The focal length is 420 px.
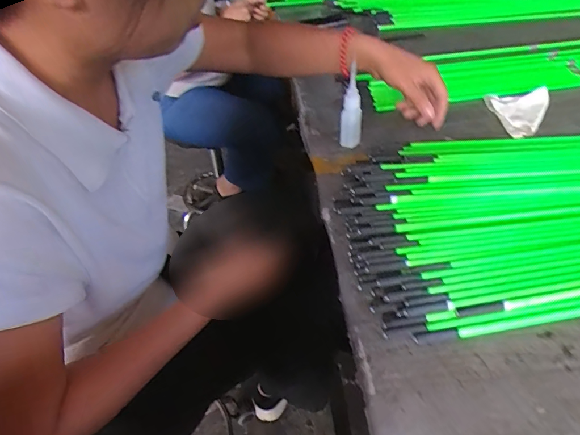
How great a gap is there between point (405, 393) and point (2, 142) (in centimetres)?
35.1

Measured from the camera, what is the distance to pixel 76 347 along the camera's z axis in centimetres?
51.1

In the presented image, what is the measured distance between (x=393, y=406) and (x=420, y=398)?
0.89 inches

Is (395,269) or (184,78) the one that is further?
(184,78)

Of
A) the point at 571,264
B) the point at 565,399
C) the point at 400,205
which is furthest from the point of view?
the point at 400,205

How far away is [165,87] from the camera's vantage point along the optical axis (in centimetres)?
58.6

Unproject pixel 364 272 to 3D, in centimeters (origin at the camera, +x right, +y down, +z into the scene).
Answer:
(7.2, 5.4, 40.5)

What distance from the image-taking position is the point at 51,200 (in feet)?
1.040

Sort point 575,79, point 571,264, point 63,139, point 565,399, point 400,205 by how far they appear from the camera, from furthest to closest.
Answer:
point 575,79 → point 400,205 → point 571,264 → point 63,139 → point 565,399

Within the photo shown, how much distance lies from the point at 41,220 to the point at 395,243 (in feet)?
1.042

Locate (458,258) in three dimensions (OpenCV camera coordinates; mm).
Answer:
(165, 40, 406)

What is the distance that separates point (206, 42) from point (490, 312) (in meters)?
0.489

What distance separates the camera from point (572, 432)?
0.953 feet

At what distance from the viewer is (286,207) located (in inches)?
75.99

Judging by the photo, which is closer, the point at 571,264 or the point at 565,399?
the point at 565,399

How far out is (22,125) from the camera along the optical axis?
1.038 ft

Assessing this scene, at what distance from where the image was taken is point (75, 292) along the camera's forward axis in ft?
1.180

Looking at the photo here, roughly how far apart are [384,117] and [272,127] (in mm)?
779

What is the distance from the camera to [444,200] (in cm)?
46.5

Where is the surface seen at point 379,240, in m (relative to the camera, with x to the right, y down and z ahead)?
(0.093, 0.024, 0.434)

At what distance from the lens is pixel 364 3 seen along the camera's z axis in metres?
1.133

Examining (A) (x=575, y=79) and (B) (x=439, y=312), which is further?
(A) (x=575, y=79)

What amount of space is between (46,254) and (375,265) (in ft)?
0.935
